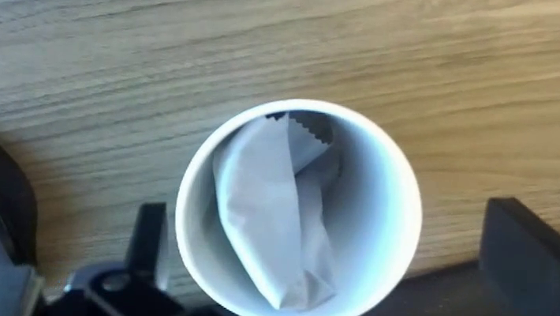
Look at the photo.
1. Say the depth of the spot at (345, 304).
About 22.8 centimeters.
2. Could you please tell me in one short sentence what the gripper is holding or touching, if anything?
The gripper does not appear to be holding or touching anything.
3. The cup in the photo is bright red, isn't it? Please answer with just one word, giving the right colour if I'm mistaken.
White
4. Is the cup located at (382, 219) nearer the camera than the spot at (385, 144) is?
No.
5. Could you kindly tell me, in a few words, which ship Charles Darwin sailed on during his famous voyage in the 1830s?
HMS Beagle
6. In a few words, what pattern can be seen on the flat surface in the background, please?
Streaky wood grain
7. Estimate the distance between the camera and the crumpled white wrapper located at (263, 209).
About 22.5 centimeters.
